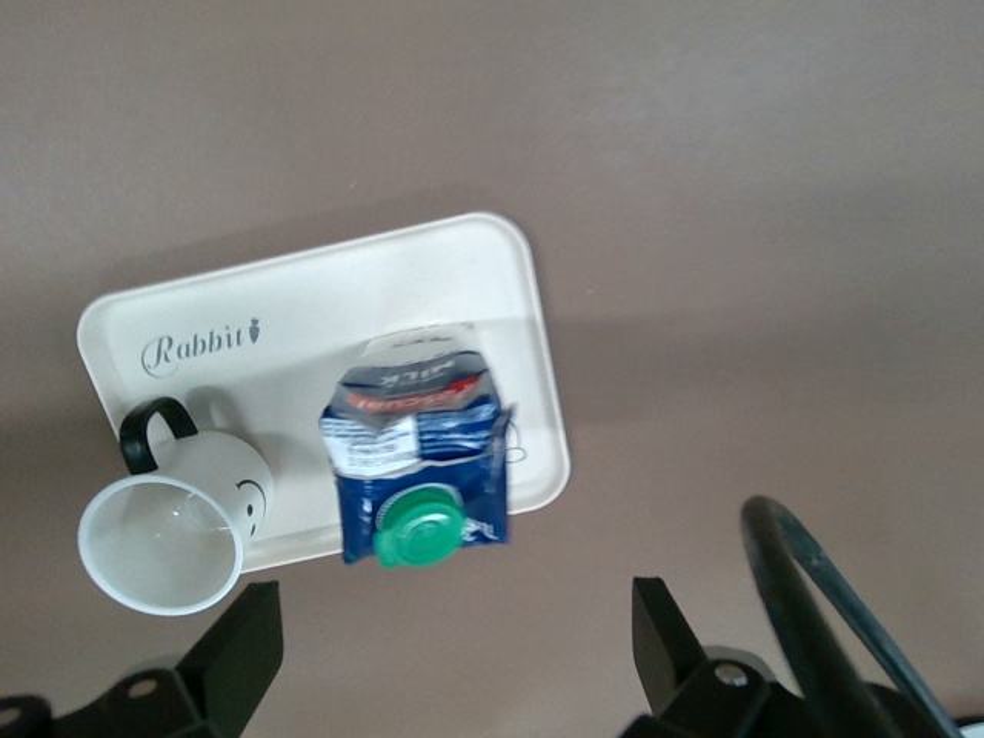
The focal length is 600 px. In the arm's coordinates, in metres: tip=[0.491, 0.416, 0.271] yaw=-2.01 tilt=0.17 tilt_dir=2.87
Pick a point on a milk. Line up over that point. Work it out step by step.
Milk: pixel (417, 446)
Spot straight below the gripper: (462, 423)
Error right in the picture ≈ -0.022 m
Error up in the picture ≈ -0.010 m
Picture right, in the arm's axes = (cos(yaw), sin(yaw)) = (cos(-2.01), sin(-2.01)) = (-0.425, -0.905)
Picture up, in the arm's axes = (-sin(yaw), cos(yaw)) = (0.905, -0.425)
Move = error right × picture right + error up × picture up = -0.022 × (-0.425, -0.905) + (-0.010) × (0.905, -0.425) = (0.000, 0.024) m
Target = tip + move = (0.491, 0.416) + (0.000, 0.024) = (0.491, 0.440) m
Distance to move = √(0.000² + 0.024²) = 0.024 m
Lined up before the move (within 0.02 m)? 0.024 ≥ 0.02, so no
